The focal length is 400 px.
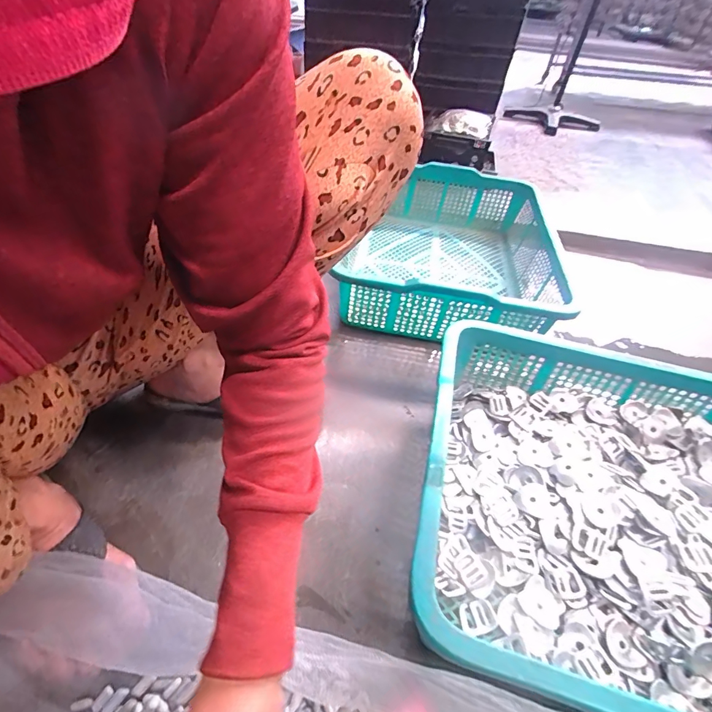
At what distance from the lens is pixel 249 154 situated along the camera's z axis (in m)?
0.174

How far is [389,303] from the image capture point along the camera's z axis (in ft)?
2.081

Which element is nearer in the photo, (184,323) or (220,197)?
(220,197)

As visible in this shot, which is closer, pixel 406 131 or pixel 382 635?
pixel 406 131

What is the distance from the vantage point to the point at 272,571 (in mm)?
232

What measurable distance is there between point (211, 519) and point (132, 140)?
401 mm

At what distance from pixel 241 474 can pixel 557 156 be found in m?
2.582

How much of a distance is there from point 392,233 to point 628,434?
1.987ft

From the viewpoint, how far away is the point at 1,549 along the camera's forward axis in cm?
25.2

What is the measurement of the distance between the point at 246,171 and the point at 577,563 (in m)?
0.463

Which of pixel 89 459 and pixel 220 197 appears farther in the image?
pixel 89 459

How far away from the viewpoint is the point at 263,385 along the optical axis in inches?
10.74

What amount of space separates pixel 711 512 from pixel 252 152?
0.563 meters

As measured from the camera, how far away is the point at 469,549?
43.6 centimetres

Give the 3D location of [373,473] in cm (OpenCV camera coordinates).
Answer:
(1.9, 14.2, 49.6)

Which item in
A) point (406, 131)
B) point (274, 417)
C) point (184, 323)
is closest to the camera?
point (274, 417)

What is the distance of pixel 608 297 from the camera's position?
3.447ft

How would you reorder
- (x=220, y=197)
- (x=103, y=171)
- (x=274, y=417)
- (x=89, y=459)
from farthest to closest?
1. (x=89, y=459)
2. (x=274, y=417)
3. (x=220, y=197)
4. (x=103, y=171)

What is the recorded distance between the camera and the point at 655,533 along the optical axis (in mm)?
432

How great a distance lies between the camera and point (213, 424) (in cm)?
52.7

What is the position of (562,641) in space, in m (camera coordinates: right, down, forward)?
(0.182, 0.255, 0.384)

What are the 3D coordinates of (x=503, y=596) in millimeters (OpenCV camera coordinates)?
(142, 236, 417)

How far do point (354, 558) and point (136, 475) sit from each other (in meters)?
0.267
